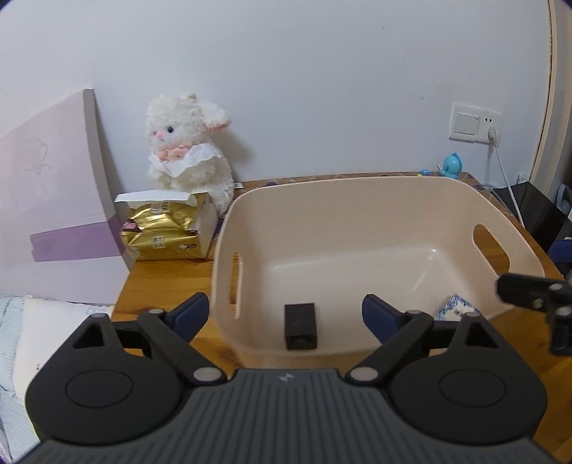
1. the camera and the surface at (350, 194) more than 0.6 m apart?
no
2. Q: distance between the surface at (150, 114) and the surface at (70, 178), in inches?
10.6 in
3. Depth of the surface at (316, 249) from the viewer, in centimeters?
35.1 cm
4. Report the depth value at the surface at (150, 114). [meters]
0.376 m
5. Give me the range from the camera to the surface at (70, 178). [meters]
0.440 m
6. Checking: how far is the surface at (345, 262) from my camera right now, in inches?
13.8 in
